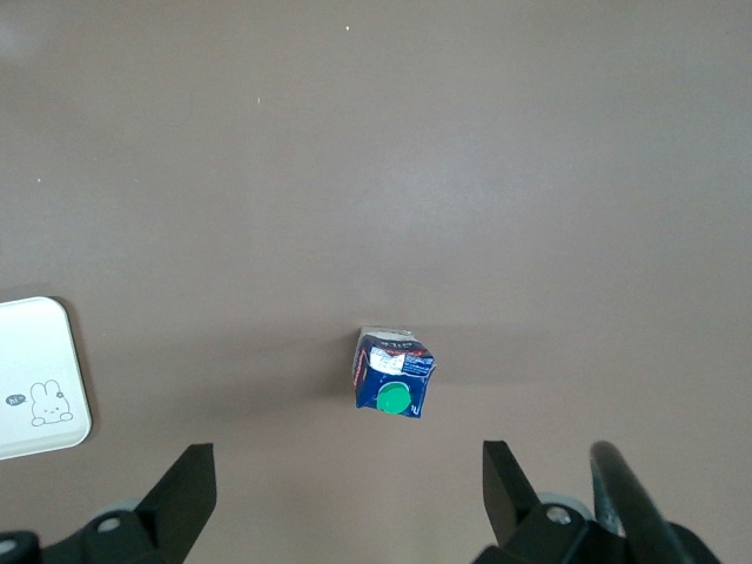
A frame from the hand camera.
Query: Measured side to side, is the green cap at (393, 400) larger than 1 cm? (Y/N)
Result: Y
